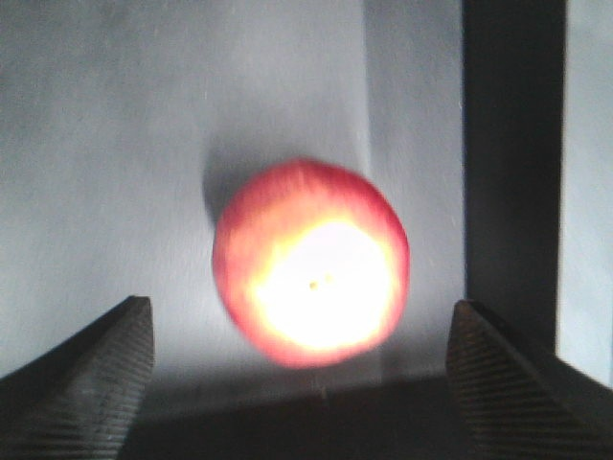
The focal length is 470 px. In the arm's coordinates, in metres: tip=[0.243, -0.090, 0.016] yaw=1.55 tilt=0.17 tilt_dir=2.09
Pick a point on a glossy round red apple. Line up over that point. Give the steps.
Glossy round red apple: at (311, 264)
Where the gripper would land: (291, 270)
Offset right in the image ≈ 0.007 m
Offset up in the image ≈ 0.002 m
Image right, in the arm's axes = (cos(yaw), sin(yaw)) = (cos(1.55), sin(1.55)) = (0.021, 1.000)
Image up, in the arm's axes = (-sin(yaw), cos(yaw)) = (-1.000, 0.021)
Move = offset right · image right + offset up · image up = 0.007 · (0.021, 1.000) + 0.002 · (-1.000, 0.021) = (-0.002, 0.007) m
Target = tip + move = (0.243, -0.090) + (-0.002, 0.007) = (0.241, -0.083) m
Length of the move = √((-0.002)² + 0.007²) = 0.007 m
Lined up already (within 0.02 m)? 0.007 < 0.02, so yes
